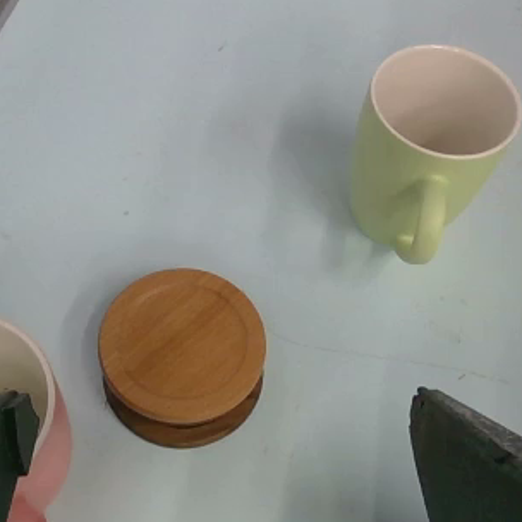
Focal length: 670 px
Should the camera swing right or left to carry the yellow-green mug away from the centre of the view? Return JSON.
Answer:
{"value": "left"}
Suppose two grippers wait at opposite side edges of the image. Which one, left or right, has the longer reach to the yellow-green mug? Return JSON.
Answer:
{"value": "left"}
